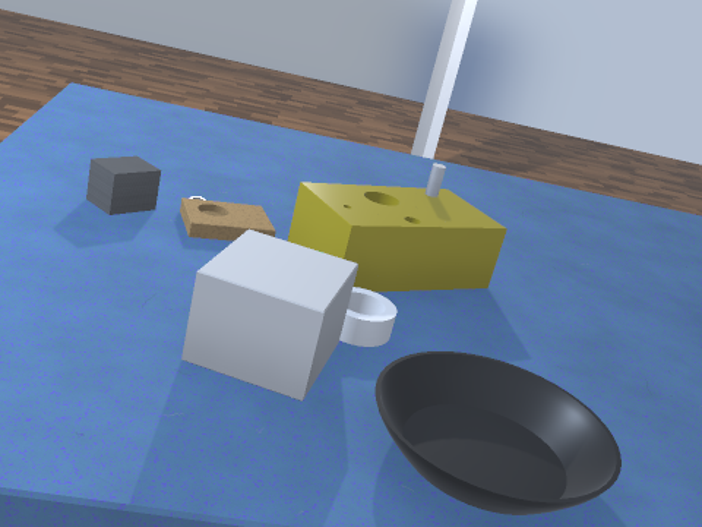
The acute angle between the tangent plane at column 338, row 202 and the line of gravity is 89 deg.
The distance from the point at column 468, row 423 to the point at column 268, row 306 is 135 mm.
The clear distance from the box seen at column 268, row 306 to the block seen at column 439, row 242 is 71 mm.
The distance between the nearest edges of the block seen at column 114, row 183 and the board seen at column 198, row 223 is 20 mm.
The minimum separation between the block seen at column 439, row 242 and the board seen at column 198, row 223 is 12 mm.
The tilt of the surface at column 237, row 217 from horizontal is 0 deg.
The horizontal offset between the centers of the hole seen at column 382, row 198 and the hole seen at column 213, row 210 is 128 mm.
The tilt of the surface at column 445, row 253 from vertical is 0 deg.
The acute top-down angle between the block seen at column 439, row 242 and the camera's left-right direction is 29 deg.
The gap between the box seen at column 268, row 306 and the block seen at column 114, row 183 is 156 mm.
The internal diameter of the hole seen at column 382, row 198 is 29 mm.
